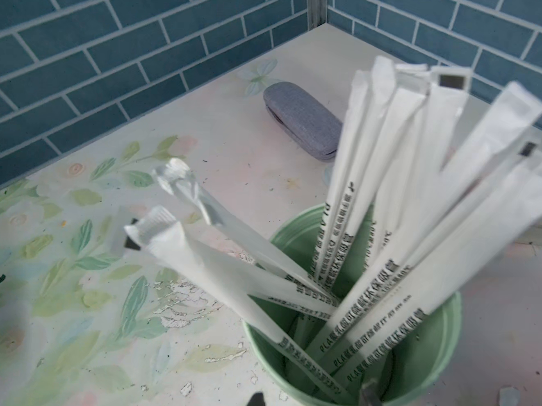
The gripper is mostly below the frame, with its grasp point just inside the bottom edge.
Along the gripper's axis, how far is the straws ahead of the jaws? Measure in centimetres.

About 7.6 cm

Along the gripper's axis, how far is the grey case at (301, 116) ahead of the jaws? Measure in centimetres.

About 36.4 cm

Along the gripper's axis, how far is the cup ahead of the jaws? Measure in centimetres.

About 4.1 cm

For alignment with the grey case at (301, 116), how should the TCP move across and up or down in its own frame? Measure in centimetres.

0.9 cm to the left, 6.4 cm up

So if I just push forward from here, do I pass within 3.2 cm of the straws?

No

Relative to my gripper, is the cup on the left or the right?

Right

